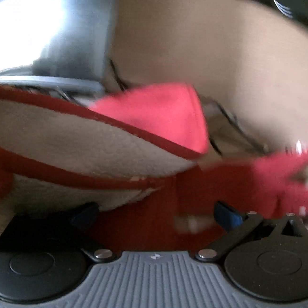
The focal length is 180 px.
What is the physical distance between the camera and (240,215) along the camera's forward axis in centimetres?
8.8

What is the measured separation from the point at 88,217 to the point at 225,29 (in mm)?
347

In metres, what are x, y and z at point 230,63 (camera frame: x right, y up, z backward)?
(0.142, 0.172, -0.278)

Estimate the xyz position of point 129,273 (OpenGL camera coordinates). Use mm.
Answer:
(-8, -37, -45)

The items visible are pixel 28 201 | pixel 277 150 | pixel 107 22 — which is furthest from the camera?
pixel 277 150

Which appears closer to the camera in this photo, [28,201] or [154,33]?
[28,201]

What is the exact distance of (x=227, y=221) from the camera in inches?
4.01

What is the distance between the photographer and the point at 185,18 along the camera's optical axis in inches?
10.06

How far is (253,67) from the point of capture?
0.862 ft

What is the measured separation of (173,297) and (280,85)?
0.37 meters

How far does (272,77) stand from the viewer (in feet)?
0.84

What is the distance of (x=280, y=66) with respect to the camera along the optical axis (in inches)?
9.28

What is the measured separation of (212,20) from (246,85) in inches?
5.50

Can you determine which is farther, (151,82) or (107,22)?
(151,82)

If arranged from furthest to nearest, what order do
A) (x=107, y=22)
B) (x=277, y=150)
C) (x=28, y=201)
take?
(x=277, y=150) → (x=107, y=22) → (x=28, y=201)

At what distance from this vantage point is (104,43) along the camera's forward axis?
0.24 meters

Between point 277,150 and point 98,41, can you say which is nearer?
point 98,41

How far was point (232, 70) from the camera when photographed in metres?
0.28

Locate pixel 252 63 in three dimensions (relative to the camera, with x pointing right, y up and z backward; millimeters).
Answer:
(181, 172, -260)

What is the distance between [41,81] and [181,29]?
29.6cm

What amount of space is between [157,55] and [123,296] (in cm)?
37.3

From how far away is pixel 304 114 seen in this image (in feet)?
0.85

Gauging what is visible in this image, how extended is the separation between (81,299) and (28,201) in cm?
6.4
